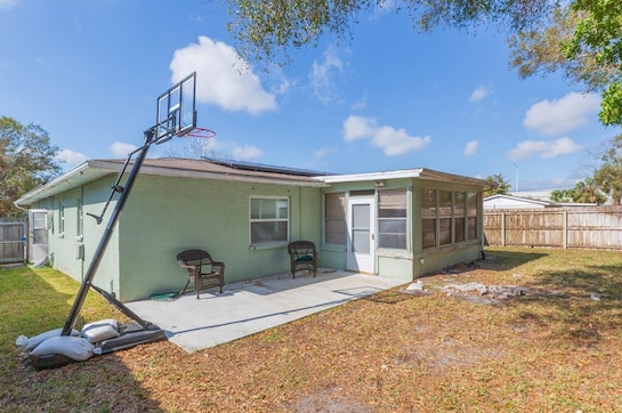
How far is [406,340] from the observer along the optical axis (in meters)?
4.14

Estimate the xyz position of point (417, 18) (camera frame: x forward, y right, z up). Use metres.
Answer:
(5.68, 1.88, 3.30)

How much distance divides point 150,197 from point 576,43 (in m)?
7.66

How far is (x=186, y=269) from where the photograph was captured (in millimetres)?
6665

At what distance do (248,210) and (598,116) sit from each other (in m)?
6.82

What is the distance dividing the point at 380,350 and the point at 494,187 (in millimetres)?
9536

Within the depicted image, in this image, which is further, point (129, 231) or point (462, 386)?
point (129, 231)

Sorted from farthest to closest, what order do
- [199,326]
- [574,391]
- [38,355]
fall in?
[199,326] > [38,355] > [574,391]

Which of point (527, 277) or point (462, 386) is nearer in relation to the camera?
point (462, 386)

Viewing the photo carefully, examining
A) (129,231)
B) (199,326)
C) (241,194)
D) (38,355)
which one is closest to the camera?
(38,355)

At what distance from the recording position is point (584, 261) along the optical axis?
396 inches

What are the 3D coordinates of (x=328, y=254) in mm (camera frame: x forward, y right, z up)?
(9508, 530, -1477)

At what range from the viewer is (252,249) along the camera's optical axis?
26.2ft

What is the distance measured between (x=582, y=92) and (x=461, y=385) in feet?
31.5

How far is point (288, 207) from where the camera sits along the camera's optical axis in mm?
8886

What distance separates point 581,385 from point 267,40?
18.7 ft

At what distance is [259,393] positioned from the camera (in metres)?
3.00

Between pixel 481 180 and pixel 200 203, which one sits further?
pixel 481 180

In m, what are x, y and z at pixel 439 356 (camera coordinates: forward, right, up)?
(3.66, 1.55, -1.80)

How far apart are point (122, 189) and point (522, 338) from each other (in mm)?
5608

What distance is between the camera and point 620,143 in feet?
70.0

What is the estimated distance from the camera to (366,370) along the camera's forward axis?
11.1 feet

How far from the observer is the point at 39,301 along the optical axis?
645 cm
